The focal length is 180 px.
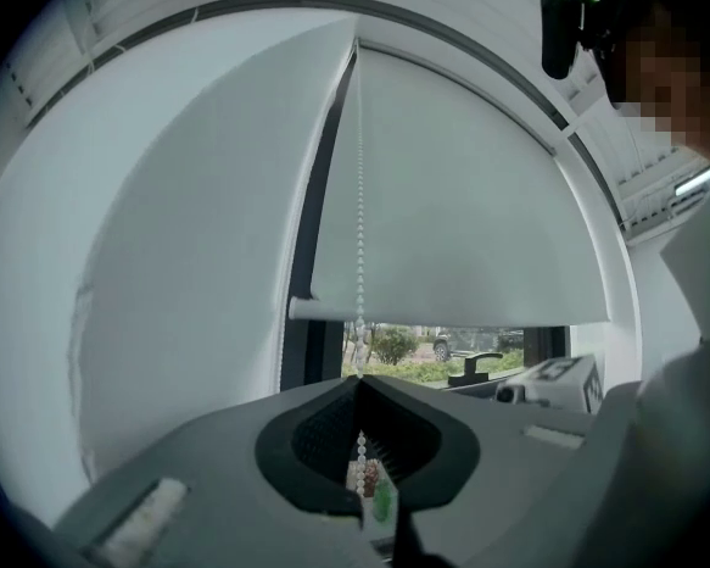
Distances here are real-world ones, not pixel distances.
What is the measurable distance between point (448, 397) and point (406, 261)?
0.638 feet

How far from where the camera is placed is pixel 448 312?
235mm

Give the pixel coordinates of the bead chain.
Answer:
(359, 212)

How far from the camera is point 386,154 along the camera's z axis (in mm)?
289

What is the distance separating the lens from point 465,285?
247 mm

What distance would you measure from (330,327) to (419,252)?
0.569ft

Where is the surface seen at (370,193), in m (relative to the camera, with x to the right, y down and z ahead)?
(0.024, -0.139, 0.266)

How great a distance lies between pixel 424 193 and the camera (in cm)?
27.5

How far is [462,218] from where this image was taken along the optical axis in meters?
0.27

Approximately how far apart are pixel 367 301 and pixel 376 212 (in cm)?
13.1

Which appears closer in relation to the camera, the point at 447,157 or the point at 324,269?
the point at 324,269

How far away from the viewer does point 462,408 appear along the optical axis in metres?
0.06

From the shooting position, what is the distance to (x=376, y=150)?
29.0cm

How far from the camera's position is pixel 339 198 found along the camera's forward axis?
251mm

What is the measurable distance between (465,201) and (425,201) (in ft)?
0.27

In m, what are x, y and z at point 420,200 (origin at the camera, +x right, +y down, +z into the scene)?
(0.104, -0.133, 0.271)
